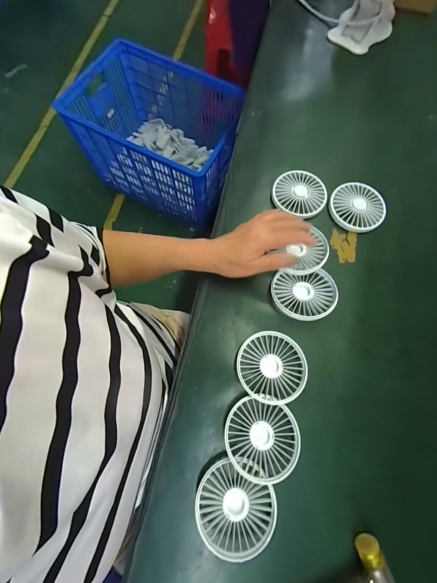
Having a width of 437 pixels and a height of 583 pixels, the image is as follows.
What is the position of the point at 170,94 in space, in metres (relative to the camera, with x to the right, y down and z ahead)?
(-0.234, -0.951, 1.091)

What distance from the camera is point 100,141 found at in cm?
88.4

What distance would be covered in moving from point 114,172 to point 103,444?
121.4 cm

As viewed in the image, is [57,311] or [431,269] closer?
[57,311]

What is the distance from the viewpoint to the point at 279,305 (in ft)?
1.030

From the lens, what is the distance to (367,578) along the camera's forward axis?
23.4 centimetres

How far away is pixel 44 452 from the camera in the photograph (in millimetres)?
145

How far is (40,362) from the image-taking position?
0.152 metres

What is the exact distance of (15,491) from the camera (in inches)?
5.04

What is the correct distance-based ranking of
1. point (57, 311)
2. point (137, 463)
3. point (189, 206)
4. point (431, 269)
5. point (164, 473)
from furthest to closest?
point (189, 206) > point (431, 269) > point (164, 473) > point (137, 463) > point (57, 311)

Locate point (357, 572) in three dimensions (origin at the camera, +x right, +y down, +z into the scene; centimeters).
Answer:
(14.8, 29.9, 24.0)

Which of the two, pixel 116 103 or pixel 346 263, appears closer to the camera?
pixel 346 263

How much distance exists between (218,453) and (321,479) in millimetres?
143

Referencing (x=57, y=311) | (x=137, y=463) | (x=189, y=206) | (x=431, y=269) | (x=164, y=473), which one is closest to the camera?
(x=57, y=311)

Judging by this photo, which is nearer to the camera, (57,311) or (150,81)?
(57,311)

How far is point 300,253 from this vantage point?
336mm

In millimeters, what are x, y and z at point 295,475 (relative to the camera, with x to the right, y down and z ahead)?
(103, 247, 302)

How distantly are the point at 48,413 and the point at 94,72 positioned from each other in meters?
1.312

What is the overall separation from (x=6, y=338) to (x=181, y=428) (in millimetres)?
223

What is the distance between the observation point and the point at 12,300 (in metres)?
0.149

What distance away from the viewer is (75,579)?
17.4cm

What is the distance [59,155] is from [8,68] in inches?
27.52

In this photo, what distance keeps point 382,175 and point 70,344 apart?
0.546m
